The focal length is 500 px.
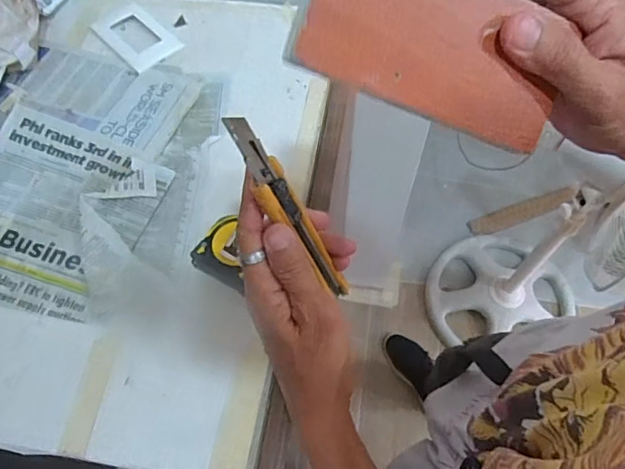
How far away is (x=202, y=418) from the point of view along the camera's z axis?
42.4 cm

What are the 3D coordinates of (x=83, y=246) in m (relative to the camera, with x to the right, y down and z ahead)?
(-0.225, 0.012, 0.487)

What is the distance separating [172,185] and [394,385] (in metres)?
1.022

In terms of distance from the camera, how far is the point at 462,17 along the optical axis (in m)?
0.227

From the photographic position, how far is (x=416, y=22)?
22.3 centimetres

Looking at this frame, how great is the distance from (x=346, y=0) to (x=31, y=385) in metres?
0.421

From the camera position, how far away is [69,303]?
1.549 feet

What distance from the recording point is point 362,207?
4.855 feet

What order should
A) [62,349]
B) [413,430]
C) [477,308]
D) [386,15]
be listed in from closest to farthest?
[386,15]
[62,349]
[413,430]
[477,308]

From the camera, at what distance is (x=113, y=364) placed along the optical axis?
44.6 centimetres

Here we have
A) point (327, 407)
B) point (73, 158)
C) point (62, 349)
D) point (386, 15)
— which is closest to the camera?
point (386, 15)

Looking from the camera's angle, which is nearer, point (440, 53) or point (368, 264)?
point (440, 53)

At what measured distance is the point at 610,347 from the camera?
318 millimetres

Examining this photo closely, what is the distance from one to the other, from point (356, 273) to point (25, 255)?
109.5cm

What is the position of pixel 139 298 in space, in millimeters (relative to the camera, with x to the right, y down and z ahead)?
(-162, 60, 465)

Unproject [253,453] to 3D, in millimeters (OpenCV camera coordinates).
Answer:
(-49, 182, 412)

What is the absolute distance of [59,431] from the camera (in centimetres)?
42.2

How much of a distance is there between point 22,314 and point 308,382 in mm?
322

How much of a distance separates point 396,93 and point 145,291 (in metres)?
0.329

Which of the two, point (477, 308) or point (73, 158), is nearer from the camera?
point (73, 158)

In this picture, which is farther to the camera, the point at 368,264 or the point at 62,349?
the point at 368,264

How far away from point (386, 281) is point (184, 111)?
3.392 ft

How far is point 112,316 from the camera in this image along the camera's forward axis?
1.516ft
